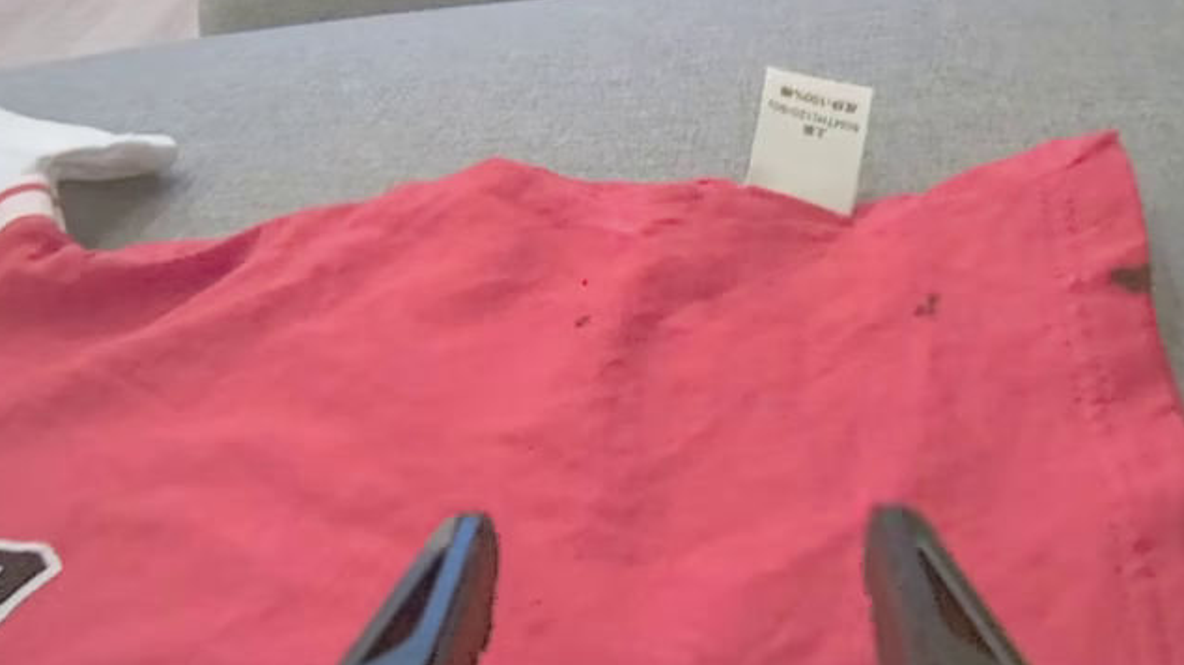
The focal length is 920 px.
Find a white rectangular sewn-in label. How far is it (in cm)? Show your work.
Position in the image: (817, 109)
Edges: (799, 199), (821, 79)
Span in the image = sqrt((821 - 799)^2 + (199 - 79)^2) = 122 px
Actual span ≈ 2.9 cm
Distance = focal length * actual span / span in the image = 920 * 2.9 / 122 = 21.9 cm
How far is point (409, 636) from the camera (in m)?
0.090
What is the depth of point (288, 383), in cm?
20.8
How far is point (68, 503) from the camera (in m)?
0.196
